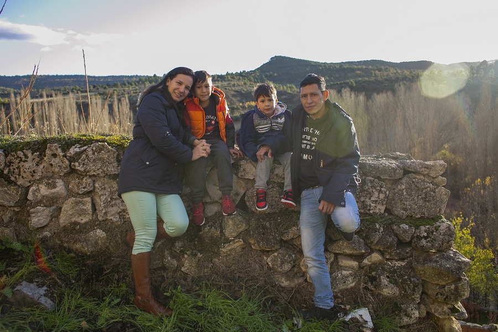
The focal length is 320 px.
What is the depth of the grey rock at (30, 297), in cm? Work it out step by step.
Edge pixels: (11, 297), (55, 305)
Physical size: about 34.5 cm
Size in the image = sqrt((55 - 11)^2 + (305 - 297)^2) = 45 px
Distance from the camera = focal length * physical size / size in the image = 320 * 34.5 / 45 = 245.3 cm
